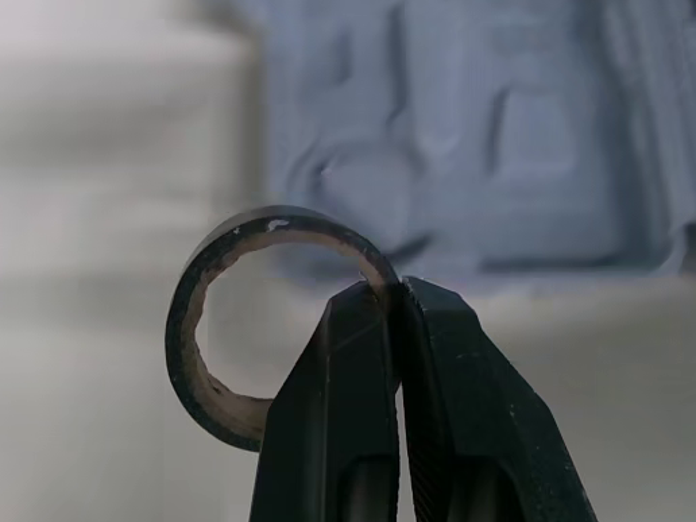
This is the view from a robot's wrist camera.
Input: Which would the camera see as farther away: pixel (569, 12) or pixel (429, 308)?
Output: pixel (569, 12)
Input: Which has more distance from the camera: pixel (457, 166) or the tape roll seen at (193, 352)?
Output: pixel (457, 166)
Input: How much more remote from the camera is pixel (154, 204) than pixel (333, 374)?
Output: 8.6 centimetres
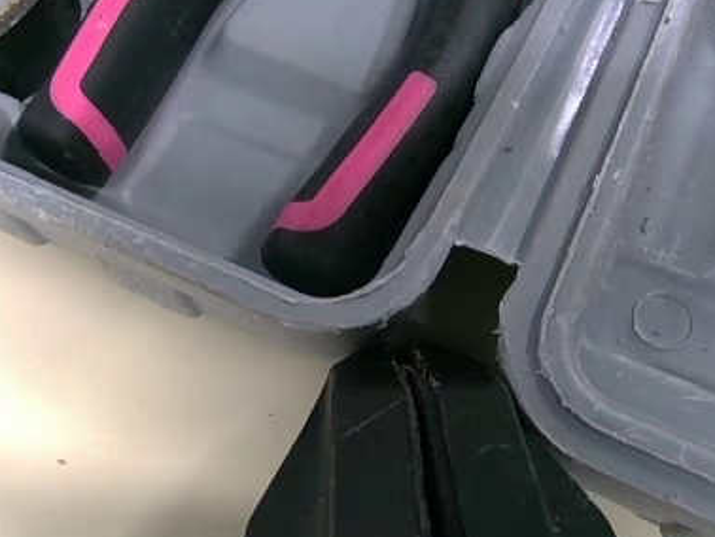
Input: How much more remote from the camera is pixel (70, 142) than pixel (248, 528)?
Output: 3.0 centimetres
